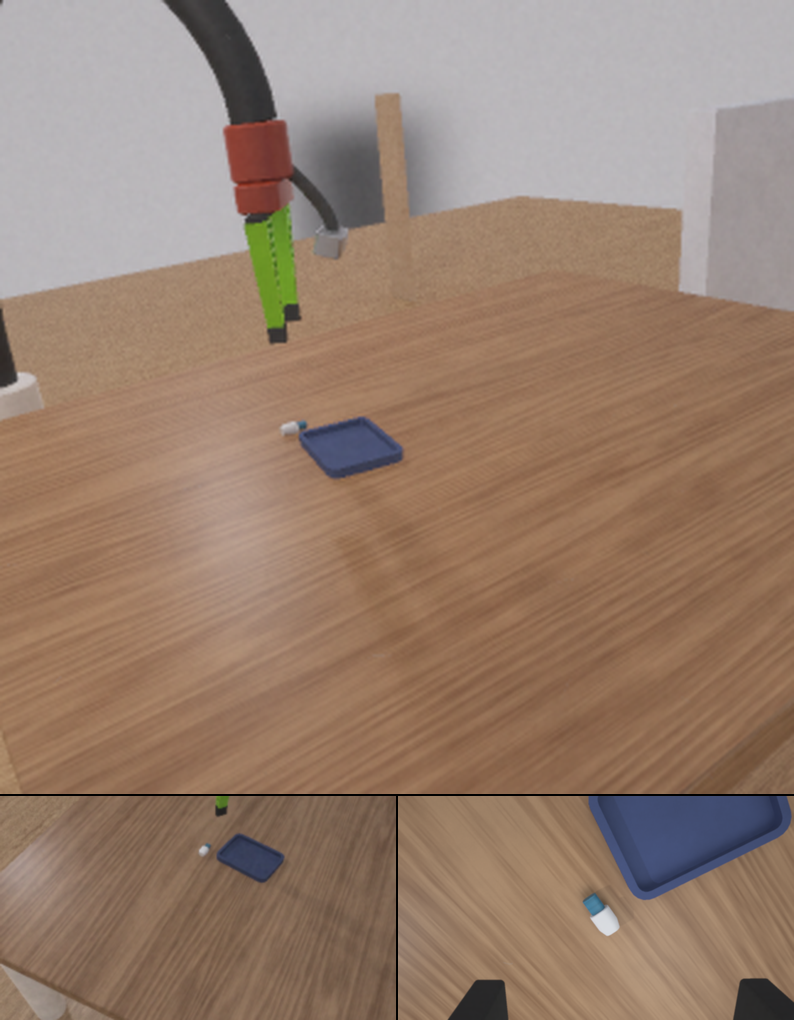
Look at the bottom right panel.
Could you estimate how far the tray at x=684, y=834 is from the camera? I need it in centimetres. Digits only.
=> 18.6
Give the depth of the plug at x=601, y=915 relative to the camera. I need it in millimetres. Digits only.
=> 191
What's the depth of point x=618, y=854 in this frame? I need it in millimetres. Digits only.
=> 181
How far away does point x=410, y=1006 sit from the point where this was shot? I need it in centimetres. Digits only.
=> 22.0
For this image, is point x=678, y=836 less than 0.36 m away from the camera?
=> yes
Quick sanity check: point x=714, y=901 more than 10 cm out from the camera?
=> yes
